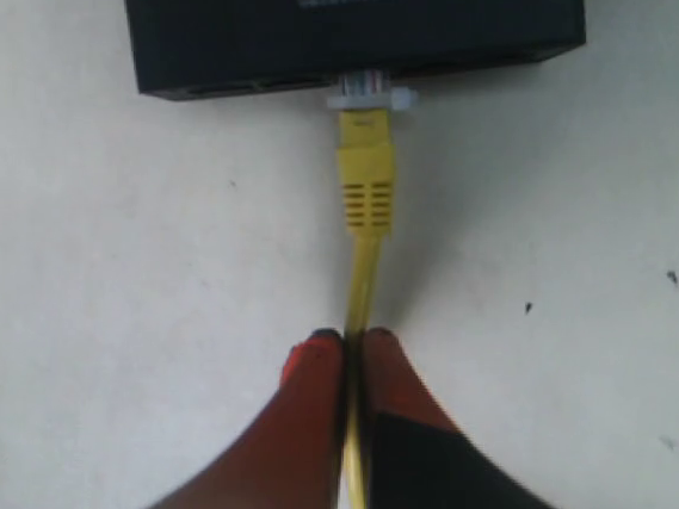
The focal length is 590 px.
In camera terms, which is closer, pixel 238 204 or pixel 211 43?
pixel 211 43

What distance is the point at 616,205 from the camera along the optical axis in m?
0.131

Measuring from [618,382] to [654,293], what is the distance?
2.2cm

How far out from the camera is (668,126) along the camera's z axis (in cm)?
12.7

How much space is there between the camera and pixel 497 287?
0.445ft

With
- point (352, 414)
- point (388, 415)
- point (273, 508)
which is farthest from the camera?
point (352, 414)

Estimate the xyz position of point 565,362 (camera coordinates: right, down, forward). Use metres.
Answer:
(0.052, 0.025, 0.138)

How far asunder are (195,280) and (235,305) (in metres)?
0.011

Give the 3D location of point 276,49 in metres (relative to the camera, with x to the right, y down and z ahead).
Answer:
(-0.011, -0.037, 0.103)

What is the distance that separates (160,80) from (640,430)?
0.130 metres

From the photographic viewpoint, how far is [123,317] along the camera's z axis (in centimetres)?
14.1

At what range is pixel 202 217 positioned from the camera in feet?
0.447

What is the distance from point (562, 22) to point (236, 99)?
70 millimetres

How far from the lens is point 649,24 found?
12.4 centimetres

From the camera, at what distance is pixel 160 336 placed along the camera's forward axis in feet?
0.465

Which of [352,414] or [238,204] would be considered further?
[238,204]

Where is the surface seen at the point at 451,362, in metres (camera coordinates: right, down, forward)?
(0.026, 0.025, 0.139)

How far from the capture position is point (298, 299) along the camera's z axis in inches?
5.45

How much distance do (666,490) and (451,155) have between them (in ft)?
0.308

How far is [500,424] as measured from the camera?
0.463ft

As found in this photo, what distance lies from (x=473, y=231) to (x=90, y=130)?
3.55 inches

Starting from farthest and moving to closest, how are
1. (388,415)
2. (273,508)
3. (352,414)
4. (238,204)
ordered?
(238,204), (352,414), (388,415), (273,508)

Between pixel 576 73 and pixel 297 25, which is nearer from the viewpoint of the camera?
pixel 297 25
